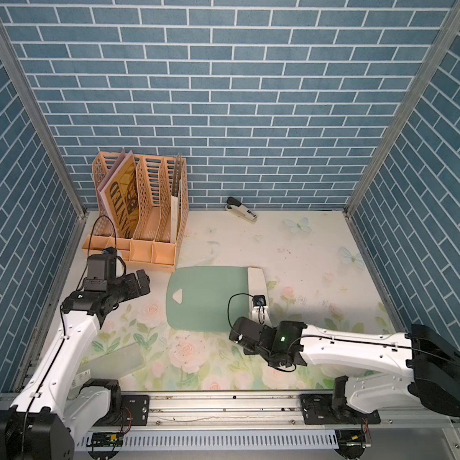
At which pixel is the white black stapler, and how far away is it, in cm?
(233, 205), 119.7 cm
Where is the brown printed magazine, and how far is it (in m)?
(119, 191), 0.954 m
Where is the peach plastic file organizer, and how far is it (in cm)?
(150, 245), 99.8 cm
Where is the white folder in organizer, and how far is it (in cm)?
(174, 198), 85.2 cm
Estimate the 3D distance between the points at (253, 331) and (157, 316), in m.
0.41
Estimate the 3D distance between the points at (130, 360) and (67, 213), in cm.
67.1
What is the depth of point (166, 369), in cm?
82.2
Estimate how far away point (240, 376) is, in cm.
81.4
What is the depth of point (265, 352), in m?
0.62
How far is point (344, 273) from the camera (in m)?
1.05
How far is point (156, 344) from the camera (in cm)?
86.8
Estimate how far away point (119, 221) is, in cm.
99.8
